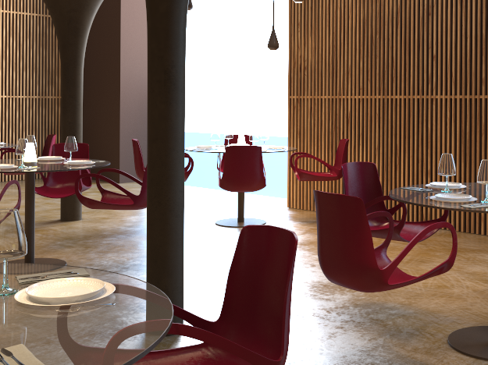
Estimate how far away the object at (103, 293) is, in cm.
242.2
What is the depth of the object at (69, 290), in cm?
242.2
